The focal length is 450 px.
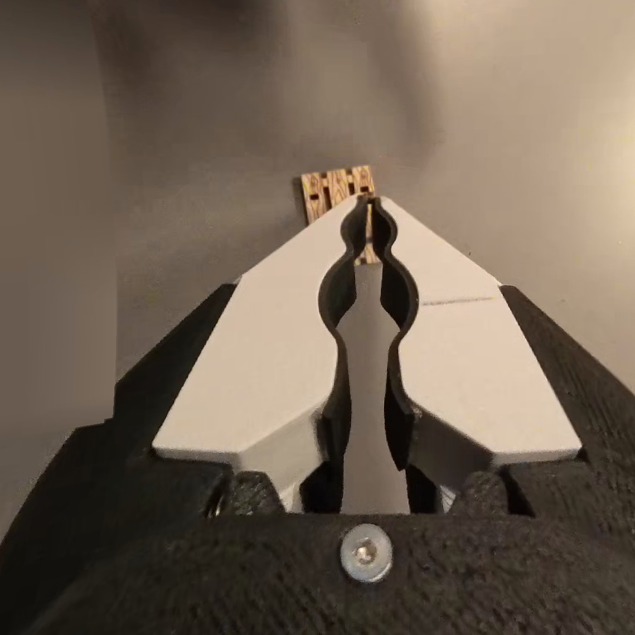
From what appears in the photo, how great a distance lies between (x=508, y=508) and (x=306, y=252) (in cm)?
6.7

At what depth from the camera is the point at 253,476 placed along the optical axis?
6.7 cm

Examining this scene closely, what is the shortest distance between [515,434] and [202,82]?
0.493ft

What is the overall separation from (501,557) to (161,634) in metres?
0.036

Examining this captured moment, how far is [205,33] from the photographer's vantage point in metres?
0.150

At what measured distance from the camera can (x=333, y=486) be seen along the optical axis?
176 millimetres

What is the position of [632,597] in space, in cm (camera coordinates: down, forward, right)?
(2.8, 4.9, 3.3)

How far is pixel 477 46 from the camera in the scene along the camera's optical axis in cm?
14.6

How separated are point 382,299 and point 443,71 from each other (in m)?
0.097

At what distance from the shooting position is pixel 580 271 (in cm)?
15.9

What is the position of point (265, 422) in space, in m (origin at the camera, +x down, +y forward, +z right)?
(0.015, 0.074, -0.007)

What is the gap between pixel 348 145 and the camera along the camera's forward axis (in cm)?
15.5

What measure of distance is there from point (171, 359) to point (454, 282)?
0.057m

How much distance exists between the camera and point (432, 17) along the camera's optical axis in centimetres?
14.5

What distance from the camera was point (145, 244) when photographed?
164mm

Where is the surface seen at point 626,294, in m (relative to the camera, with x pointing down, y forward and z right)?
(-0.009, 0.160, 0.119)

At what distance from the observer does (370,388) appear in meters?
0.170
